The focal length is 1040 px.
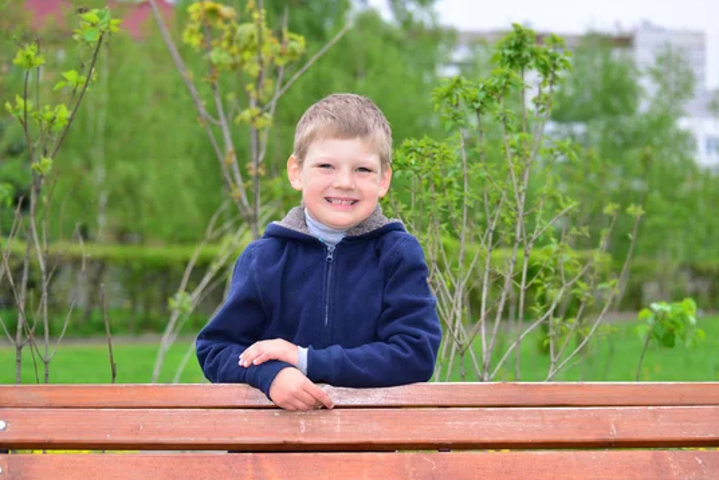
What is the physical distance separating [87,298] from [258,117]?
13157mm

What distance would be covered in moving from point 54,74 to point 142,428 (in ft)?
54.0

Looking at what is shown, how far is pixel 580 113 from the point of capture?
27.3 metres

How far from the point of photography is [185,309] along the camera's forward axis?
6.54m

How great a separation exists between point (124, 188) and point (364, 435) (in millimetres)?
18993

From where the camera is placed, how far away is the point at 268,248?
2.66 m

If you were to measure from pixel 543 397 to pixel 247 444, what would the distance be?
0.75 meters

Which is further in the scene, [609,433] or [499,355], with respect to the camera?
[499,355]

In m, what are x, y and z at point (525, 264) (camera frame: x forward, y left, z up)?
(3.67, -0.59, -0.09)

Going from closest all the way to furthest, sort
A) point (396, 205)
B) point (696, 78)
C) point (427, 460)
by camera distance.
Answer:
point (427, 460) < point (396, 205) < point (696, 78)

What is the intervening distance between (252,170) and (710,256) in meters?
24.3

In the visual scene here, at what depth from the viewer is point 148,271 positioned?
57.7ft

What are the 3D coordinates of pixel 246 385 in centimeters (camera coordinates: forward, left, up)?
(256, 28, -36)

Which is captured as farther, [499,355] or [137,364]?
[137,364]

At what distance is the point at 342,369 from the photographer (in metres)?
2.51

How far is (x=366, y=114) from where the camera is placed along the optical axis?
8.69 ft

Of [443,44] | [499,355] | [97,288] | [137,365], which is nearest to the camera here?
[499,355]

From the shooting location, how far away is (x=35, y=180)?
3.91m

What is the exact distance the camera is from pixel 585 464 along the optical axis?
8.10 feet

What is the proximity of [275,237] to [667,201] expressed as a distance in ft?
69.4

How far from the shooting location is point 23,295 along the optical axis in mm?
3588

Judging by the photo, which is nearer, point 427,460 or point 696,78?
point 427,460

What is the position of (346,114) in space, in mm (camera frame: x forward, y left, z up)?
(2624, 32, 317)
